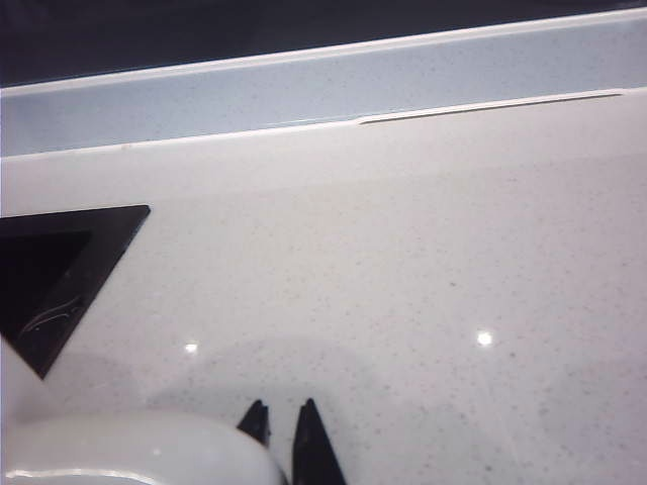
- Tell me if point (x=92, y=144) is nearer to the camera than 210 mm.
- No.
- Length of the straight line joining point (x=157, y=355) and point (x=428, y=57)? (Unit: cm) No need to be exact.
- 27 cm.
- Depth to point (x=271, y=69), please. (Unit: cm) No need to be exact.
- 34 cm.
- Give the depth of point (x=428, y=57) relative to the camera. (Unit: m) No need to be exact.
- 0.33 m.
